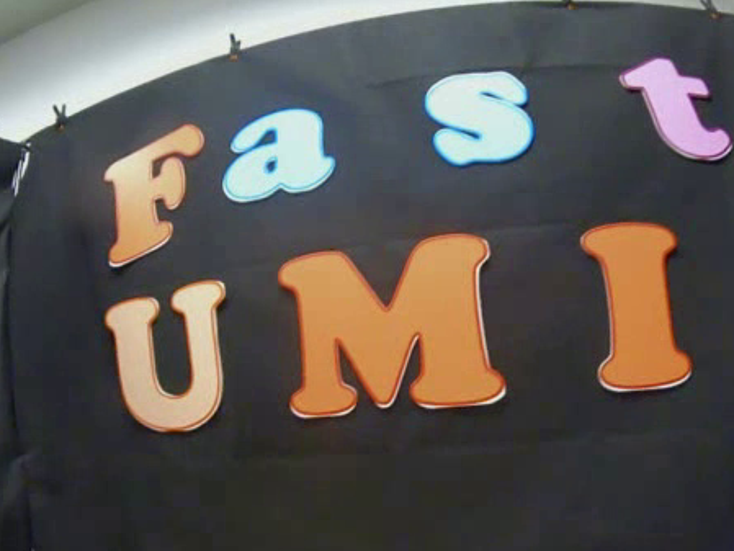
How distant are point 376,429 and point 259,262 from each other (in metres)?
0.41

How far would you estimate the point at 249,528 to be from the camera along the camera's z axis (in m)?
0.83

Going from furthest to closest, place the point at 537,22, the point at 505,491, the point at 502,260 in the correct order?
the point at 537,22 → the point at 502,260 → the point at 505,491

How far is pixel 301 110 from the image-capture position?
1.08 metres

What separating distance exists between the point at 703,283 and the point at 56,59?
84.54 inches

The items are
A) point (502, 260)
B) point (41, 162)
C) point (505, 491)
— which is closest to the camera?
point (505, 491)

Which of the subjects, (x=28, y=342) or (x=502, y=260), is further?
(x=28, y=342)

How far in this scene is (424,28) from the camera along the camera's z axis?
106.8 cm

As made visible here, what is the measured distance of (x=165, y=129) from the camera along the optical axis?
46.94 inches

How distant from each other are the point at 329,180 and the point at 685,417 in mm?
771

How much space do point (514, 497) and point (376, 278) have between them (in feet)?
1.53

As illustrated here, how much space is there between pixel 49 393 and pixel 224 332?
50.6 centimetres

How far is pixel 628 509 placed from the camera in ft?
2.22

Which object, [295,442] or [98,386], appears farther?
[98,386]

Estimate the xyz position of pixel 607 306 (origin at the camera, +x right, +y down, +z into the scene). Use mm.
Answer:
(376, 39, 788)

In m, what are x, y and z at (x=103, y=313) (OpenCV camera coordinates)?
(-0.572, 0.065, 1.077)

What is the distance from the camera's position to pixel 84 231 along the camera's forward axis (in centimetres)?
117.1

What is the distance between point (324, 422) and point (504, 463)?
0.31 metres

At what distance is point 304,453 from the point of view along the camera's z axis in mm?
846

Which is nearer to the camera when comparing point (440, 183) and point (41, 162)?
point (440, 183)

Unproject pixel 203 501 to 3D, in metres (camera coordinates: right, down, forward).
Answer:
(-0.311, 0.464, 0.876)

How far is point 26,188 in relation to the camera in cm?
130.4

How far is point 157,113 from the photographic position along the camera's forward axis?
4.019ft
